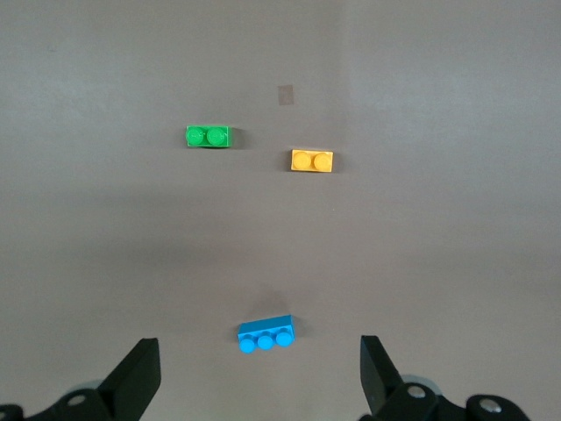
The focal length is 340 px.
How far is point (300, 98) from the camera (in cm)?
54.0
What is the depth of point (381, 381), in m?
0.116
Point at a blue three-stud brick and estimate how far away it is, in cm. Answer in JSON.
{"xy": [268, 333], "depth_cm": 58.5}
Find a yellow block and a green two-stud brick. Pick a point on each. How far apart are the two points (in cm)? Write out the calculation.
Yellow block: pixel (312, 160), depth ≈ 52.4 cm
Green two-stud brick: pixel (208, 136), depth ≈ 50.3 cm
Offset in the image plane ≈ 16.0 cm
Depth offset = 52.4 - 50.3 = 2.1 cm
Distance = √(offset in the image plane² + depth offset²) = √(16.0² + 2.1²) = 16.1 cm
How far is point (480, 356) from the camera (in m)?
0.628
